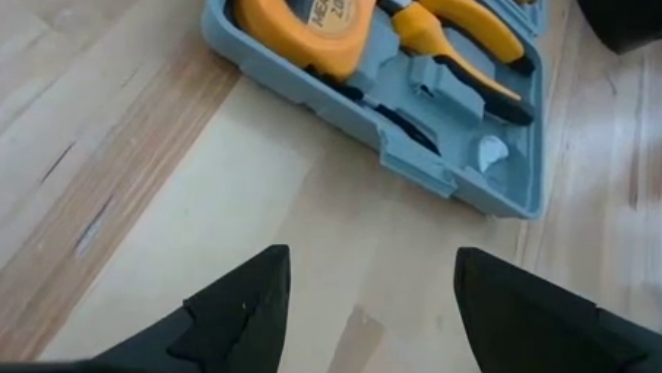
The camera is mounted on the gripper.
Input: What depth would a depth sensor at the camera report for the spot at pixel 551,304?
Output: Approximately 0.074 meters.
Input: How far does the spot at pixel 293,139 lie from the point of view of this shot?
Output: 0.205 meters, roughly.
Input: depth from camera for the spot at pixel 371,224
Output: Maybe 0.220 meters.
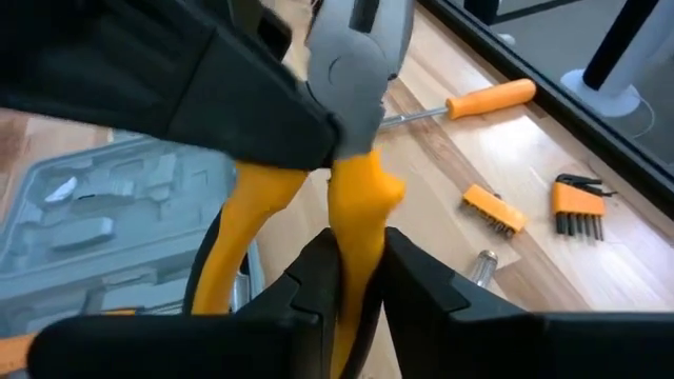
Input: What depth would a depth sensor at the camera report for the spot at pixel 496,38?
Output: Approximately 0.387 meters.
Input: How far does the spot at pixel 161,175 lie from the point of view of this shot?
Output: 0.309 meters, roughly.
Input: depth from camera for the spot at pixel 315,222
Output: Maybe 0.285 meters.
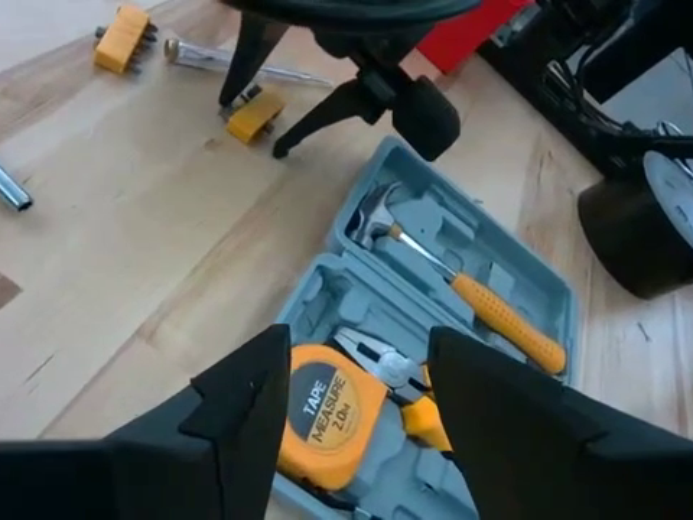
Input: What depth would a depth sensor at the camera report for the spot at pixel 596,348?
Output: Approximately 0.415 meters.
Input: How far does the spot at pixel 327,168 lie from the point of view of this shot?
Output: 0.331 meters, roughly.
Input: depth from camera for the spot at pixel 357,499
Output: Maybe 0.216 meters.
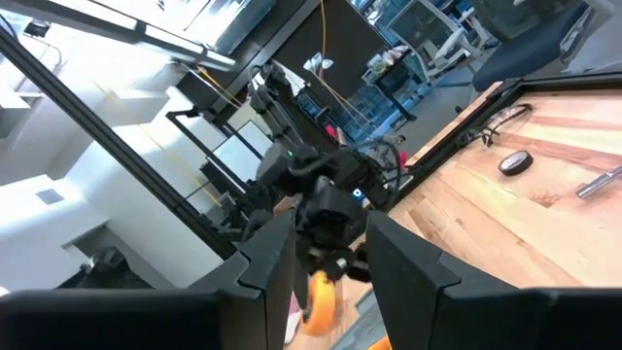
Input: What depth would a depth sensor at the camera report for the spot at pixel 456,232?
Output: Approximately 0.471 meters.
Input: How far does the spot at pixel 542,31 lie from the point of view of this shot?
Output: 1.623 meters, roughly.
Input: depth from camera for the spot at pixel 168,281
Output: Maybe 4.748 meters.
